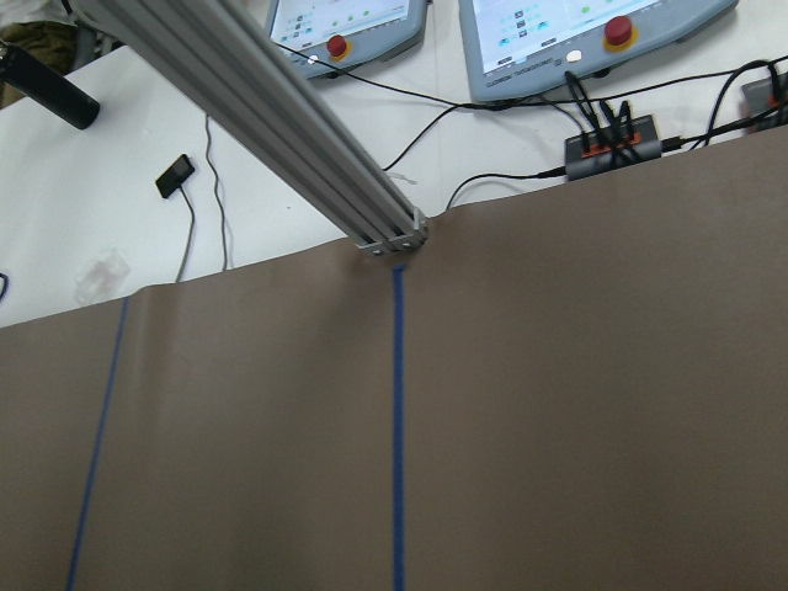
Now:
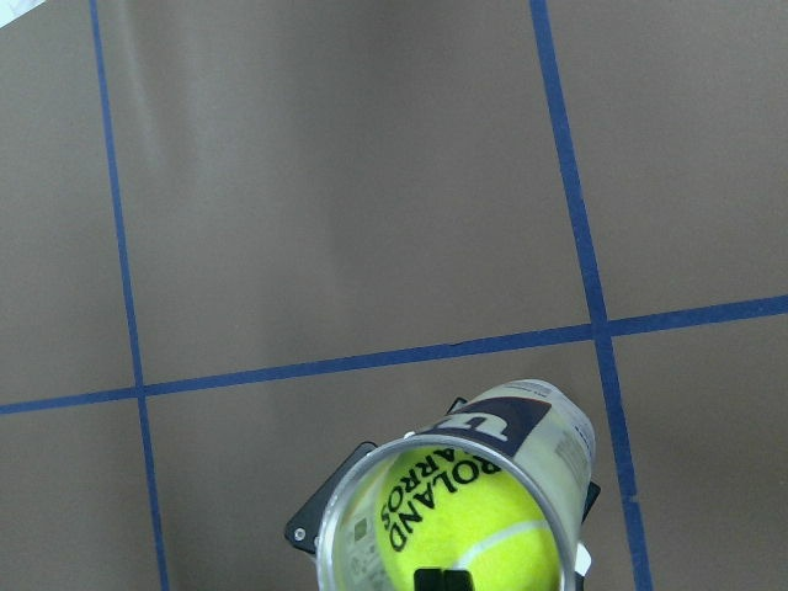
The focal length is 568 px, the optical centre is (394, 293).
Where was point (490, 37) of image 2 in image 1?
[370, 423]
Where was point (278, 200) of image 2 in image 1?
[208, 506]
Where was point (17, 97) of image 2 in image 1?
[52, 369]
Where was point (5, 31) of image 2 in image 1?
[60, 318]
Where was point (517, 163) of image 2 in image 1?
[373, 524]
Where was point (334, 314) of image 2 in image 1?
out of view
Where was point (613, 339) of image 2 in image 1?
out of view
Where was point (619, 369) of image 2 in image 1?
out of view
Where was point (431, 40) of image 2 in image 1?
[333, 413]
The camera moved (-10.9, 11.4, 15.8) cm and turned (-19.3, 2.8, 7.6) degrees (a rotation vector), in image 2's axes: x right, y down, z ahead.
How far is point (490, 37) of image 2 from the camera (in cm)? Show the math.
Same point in image 1: (370, 423)
Lens distortion: small
With the camera's turn undone = (370, 423) rotated by (19.3, -2.8, -7.6) degrees = (347, 234)
Parallax in y = 234 - 37 = 197 px
Pixels from centre = 234 - 293 = -59 px
Depth = (focal length × move down - pixels from centre × move ahead) / parallax = (568 × 11.4 - (-59) × 15.8) / 197 = (6475.2 - (-932.2)) / 197 = 7407.4 / 197 = 37.6 cm
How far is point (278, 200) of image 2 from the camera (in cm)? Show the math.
Same point in image 1: (208, 506)
Lens distortion: small
With the camera's turn undone = (208, 506) rotated by (19.3, -2.8, -7.6) degrees = (207, 330)
Parallax in y = 330 - 200 = 130 px
Pixels from centre = 330 - 293 = 37 px
Depth = (focal length × move down - pixels from centre × move ahead) / parallax = (568 × 11.4 - 37 × 15.8) / 130 = (6475.2 - 584.6) / 130 = 5890.6 / 130 = 45.3 cm
